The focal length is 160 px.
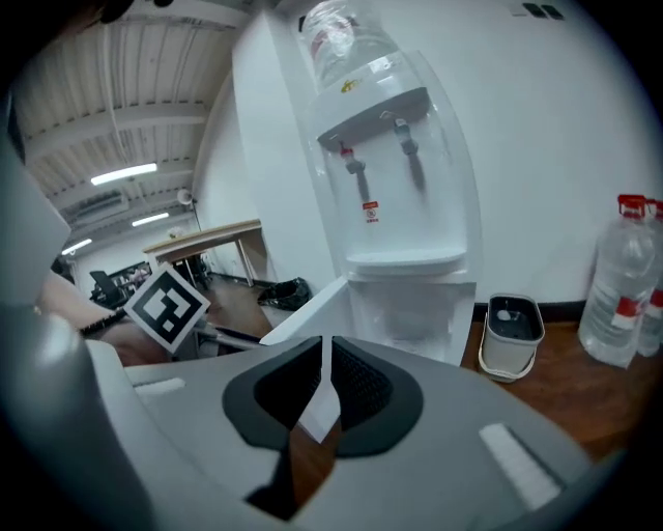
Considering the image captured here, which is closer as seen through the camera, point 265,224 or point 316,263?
point 316,263

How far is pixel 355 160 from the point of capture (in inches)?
10.44

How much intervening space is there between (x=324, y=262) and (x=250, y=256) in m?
1.419

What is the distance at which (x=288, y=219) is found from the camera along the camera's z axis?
0.717 metres

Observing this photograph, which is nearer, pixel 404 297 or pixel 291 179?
pixel 404 297

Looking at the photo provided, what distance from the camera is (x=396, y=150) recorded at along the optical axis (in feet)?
0.785

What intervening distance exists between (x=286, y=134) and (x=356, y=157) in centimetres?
49.8

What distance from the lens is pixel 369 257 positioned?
1.049 feet

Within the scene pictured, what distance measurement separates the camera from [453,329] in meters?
0.279

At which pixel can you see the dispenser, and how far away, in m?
(398, 176), 0.256 m

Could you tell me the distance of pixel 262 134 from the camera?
64.3cm

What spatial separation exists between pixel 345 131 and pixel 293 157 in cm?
40.4

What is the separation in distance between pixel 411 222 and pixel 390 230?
4.7 centimetres

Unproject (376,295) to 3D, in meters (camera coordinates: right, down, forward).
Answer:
(0.102, 0.075, 0.338)

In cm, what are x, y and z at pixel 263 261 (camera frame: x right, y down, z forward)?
(-69.5, 0.1, 154.0)

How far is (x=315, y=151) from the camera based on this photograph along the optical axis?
306 mm

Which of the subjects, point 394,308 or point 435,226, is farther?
point 394,308

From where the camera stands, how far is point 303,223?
66.4 centimetres
